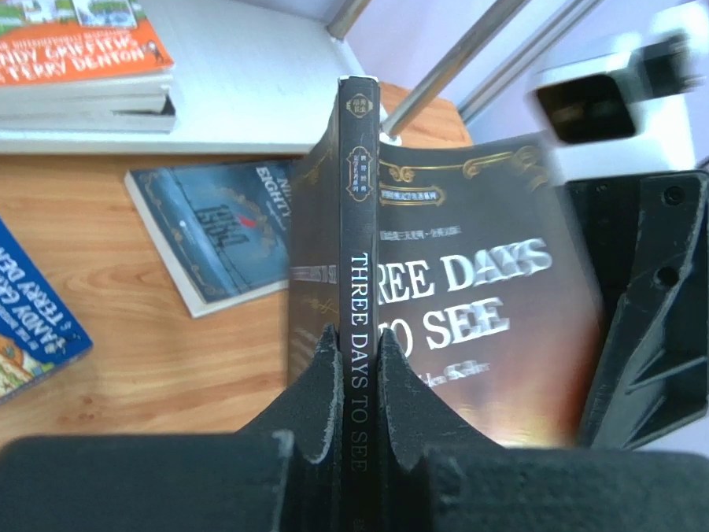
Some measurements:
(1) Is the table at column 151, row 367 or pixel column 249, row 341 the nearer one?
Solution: table at column 151, row 367
